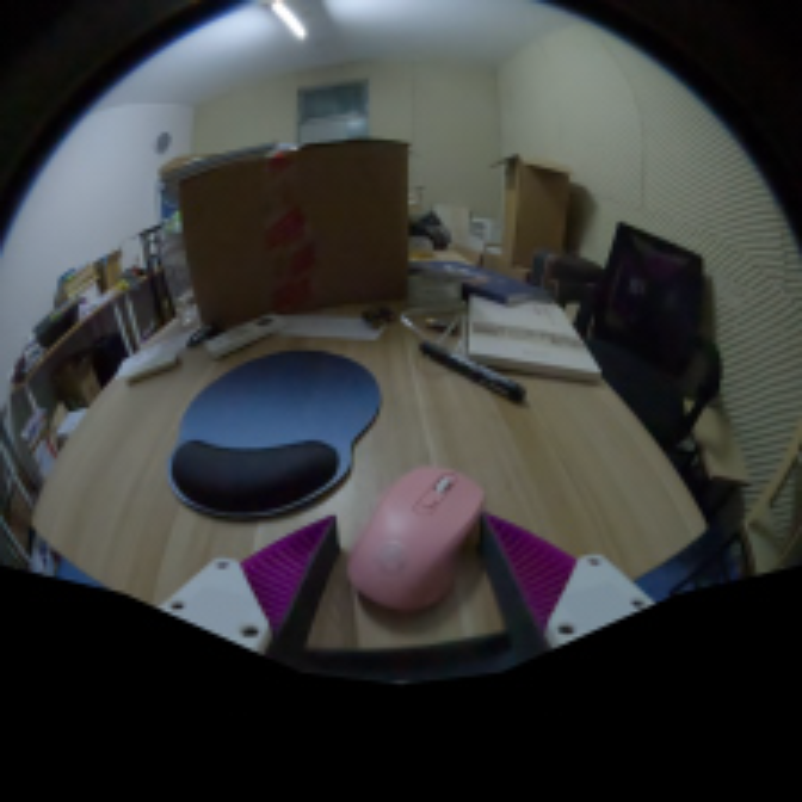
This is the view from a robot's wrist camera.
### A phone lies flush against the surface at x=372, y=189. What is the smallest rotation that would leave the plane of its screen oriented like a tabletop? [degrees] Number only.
90

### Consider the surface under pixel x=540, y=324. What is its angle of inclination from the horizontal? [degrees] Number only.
1

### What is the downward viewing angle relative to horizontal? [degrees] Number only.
37

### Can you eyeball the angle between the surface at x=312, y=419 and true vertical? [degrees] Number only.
89

